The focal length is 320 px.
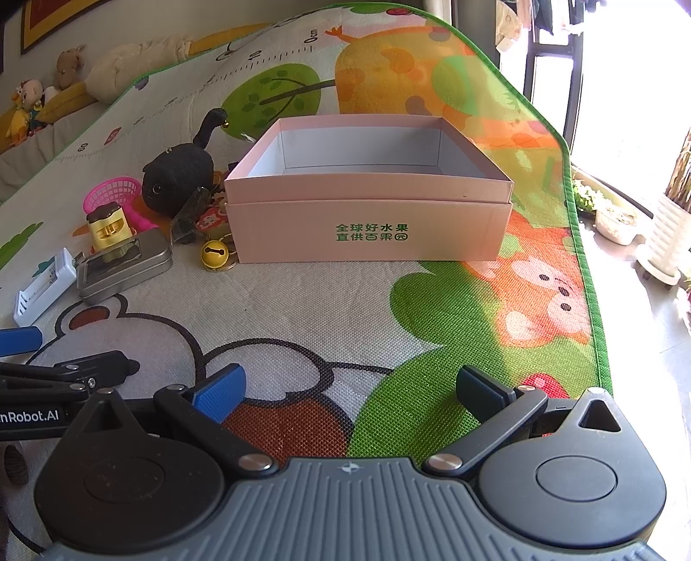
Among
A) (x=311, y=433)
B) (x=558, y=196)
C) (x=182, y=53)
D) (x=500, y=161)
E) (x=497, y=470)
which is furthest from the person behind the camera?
(x=182, y=53)

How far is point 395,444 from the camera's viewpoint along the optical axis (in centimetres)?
12.9

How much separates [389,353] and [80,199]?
58.8 centimetres

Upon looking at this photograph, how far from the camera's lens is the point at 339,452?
0.127 m

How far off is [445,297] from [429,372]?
0.061m

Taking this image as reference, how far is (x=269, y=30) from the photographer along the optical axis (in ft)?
1.656

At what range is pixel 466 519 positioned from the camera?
0.040m

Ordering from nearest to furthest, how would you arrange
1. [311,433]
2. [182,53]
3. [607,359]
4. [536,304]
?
[311,433], [607,359], [536,304], [182,53]

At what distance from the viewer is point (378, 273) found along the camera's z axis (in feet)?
0.737

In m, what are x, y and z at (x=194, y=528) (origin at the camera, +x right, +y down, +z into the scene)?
(-0.024, 0.037, 0.036)

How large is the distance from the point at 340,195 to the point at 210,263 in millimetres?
108

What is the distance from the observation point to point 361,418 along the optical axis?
0.461 feet

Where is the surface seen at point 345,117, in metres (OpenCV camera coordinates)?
(-0.006, -0.202, 0.338)

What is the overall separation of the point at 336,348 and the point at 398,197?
0.343 ft

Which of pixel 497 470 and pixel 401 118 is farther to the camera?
pixel 401 118

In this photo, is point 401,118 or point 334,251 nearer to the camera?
point 334,251

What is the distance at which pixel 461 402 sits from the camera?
13.4 cm

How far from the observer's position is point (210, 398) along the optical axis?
100mm

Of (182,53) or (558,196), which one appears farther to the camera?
(182,53)

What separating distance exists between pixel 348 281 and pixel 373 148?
0.717ft

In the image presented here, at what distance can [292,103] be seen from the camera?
0.396 m

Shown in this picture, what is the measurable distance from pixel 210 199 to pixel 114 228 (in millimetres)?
103

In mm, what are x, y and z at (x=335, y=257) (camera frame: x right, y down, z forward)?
(-11, -24, 233)
